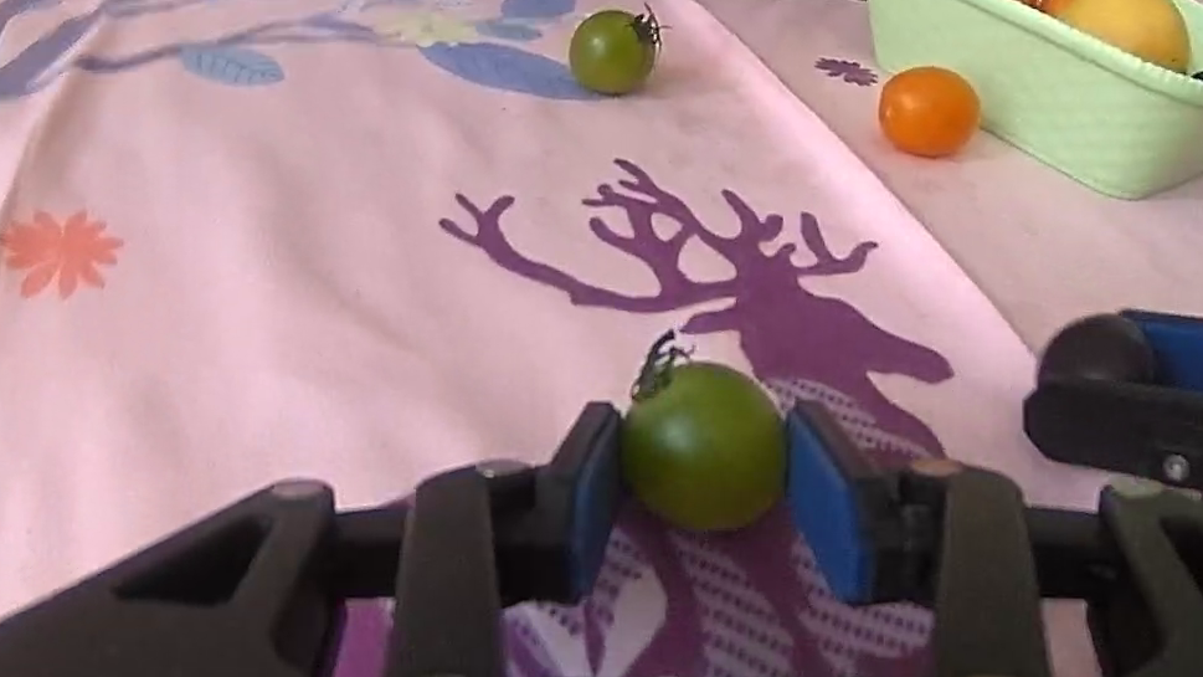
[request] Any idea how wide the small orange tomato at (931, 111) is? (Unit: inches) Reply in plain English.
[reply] The breadth of the small orange tomato at (931, 111) is about 1.4 in.
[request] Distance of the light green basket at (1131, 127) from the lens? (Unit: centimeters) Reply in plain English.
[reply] From where the picture was taken, the light green basket at (1131, 127) is about 29.1 cm away.
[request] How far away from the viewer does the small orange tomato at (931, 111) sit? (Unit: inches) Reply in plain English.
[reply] Relative to the camera, the small orange tomato at (931, 111) sits at a depth of 11.7 in.
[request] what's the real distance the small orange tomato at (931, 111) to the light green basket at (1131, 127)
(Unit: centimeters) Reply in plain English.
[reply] Going straight from the small orange tomato at (931, 111) to the light green basket at (1131, 127) covers 7.0 cm.
